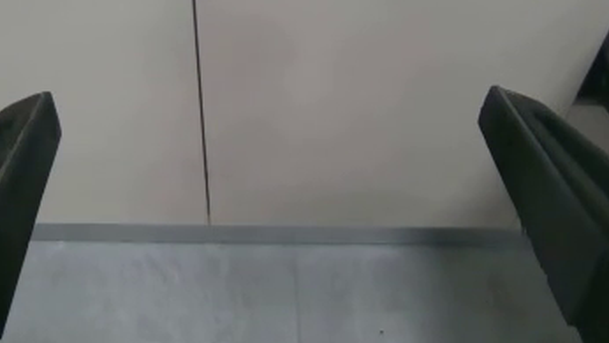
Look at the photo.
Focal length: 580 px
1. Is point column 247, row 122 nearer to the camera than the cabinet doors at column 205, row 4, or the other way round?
cabinet doors at column 205, row 4
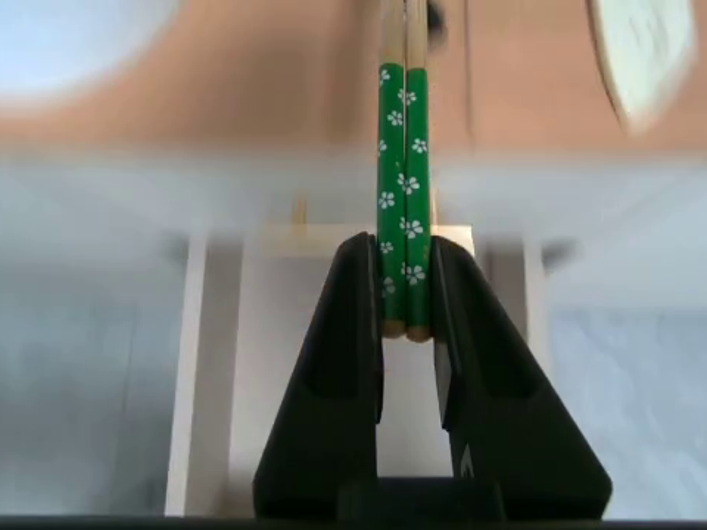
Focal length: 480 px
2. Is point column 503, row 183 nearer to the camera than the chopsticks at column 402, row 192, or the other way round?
chopsticks at column 402, row 192
